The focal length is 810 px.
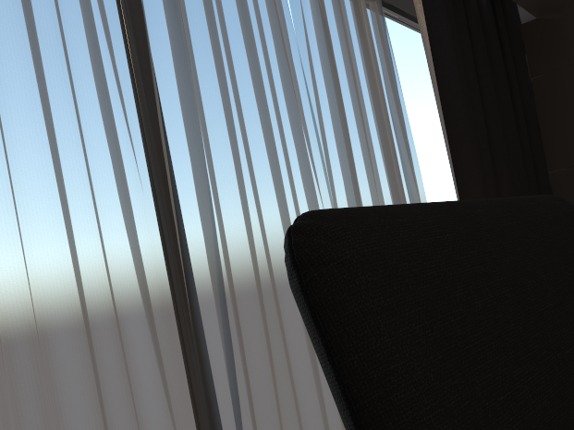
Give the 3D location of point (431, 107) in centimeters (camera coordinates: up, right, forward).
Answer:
(69, 92, 516)

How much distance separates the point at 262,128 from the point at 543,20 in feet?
10.6

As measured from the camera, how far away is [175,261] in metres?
2.67

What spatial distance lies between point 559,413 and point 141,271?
2.16m

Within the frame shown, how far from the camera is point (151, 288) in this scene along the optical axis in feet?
8.48

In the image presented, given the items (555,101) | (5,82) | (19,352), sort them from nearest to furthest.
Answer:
(19,352) → (5,82) → (555,101)

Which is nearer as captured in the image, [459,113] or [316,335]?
[316,335]

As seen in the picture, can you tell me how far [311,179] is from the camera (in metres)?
3.43

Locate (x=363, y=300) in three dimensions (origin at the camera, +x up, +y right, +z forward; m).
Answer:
(-0.04, 0.03, 0.33)

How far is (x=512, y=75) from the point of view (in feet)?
17.1

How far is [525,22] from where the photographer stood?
5935 millimetres

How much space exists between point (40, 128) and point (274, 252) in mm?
1142

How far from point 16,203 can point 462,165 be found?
2470 mm

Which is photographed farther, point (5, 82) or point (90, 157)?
point (90, 157)

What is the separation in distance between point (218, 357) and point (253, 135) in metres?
0.93

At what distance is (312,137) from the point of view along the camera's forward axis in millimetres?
3611

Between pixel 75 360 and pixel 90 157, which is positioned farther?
pixel 90 157

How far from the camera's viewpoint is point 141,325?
97.3 inches

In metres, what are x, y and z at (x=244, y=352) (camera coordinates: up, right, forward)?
(-0.47, -0.14, 2.85)

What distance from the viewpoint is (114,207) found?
2.50 meters

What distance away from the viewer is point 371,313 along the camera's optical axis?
13.1 inches

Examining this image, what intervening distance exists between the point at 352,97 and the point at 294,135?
2.17 ft

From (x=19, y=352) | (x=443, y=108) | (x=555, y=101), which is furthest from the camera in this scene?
(x=555, y=101)
